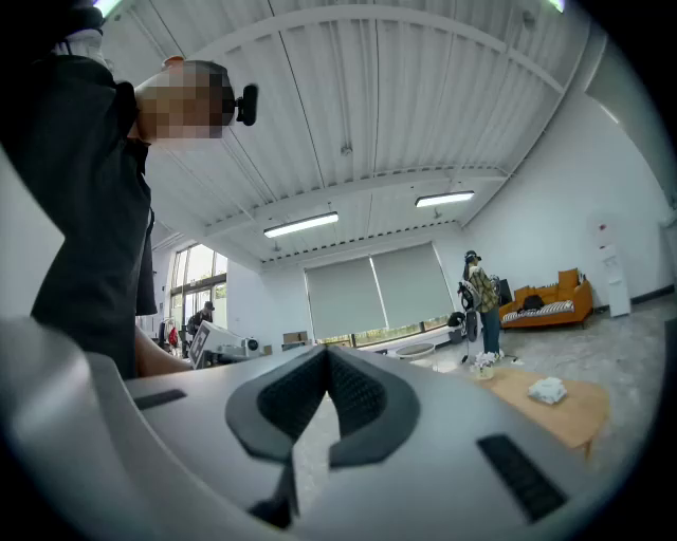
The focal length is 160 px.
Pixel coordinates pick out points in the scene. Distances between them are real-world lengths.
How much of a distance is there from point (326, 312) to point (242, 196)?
9.738 ft

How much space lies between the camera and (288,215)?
252.9 centimetres

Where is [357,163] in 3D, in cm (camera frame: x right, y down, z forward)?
(34.1, -132.0, 179.3)

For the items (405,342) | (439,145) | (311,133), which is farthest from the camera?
(405,342)

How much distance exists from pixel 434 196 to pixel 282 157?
221.0 cm

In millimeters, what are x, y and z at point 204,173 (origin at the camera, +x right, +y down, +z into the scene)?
(-1448, -1079, 1391)

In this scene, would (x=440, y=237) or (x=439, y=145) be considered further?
(x=440, y=237)

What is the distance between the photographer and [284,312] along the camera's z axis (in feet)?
12.301

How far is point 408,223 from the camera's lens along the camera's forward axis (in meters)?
3.447

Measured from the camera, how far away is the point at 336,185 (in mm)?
2096

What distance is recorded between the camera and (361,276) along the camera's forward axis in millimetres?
3885

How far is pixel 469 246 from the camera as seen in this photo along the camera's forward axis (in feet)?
11.514

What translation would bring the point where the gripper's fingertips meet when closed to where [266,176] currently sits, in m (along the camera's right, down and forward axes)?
(-0.779, -1.161, 1.616)

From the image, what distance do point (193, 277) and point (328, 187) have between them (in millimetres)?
5686

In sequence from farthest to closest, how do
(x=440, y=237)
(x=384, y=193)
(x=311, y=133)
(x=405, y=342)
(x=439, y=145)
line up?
(x=440, y=237)
(x=405, y=342)
(x=384, y=193)
(x=439, y=145)
(x=311, y=133)

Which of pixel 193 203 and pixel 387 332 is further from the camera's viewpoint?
pixel 387 332

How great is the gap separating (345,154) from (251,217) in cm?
147.4

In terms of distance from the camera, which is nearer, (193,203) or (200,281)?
(193,203)

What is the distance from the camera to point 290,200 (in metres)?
2.142

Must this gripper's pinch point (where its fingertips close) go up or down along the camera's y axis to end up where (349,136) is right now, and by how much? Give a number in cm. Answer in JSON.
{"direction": "up", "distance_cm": 147.3}

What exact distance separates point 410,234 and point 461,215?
1.491 m

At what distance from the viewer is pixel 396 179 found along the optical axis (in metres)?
2.004

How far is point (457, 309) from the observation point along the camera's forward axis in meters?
3.189

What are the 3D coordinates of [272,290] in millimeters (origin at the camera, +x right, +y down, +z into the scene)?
(-1491, 597, 3944)

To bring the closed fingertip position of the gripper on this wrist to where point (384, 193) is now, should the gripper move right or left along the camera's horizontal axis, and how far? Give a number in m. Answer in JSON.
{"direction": "right", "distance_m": 0.909}

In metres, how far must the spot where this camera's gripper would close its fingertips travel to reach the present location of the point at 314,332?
3.832

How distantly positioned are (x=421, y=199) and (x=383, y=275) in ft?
6.925
